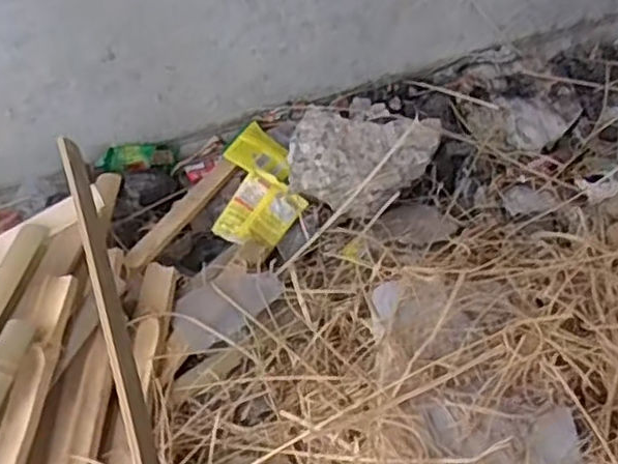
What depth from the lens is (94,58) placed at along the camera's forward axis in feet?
3.431

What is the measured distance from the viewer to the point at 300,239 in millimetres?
1064

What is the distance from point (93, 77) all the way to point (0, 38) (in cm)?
13.0

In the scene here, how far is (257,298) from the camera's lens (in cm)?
94.5

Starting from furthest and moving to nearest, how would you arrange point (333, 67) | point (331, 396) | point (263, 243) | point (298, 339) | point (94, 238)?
point (333, 67) > point (263, 243) > point (298, 339) > point (331, 396) > point (94, 238)

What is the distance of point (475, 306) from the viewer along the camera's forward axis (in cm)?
82.9

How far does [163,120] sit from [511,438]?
2.337ft

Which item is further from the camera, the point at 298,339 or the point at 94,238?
the point at 298,339

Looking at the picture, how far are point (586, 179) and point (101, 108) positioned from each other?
28.85 inches

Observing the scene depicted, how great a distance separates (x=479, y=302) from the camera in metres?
0.831

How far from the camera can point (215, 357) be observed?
91.1cm

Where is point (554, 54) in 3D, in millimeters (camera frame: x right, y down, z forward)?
(435, -315, 1276)

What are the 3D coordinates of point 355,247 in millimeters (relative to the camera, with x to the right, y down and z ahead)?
(67, 22, 1046)

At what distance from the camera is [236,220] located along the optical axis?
1.056 metres

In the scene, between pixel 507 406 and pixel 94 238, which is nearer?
pixel 94 238

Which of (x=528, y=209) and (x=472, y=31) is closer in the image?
(x=528, y=209)

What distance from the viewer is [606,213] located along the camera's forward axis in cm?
102.8

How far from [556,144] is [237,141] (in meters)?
0.506

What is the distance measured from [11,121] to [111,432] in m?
0.502

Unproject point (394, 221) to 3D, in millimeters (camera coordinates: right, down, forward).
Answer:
(125, -16, 1054)

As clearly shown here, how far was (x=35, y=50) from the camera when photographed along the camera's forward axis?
101.5cm

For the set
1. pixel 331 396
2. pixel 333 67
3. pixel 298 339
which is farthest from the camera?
pixel 333 67

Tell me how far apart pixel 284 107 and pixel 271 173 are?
5.27 inches
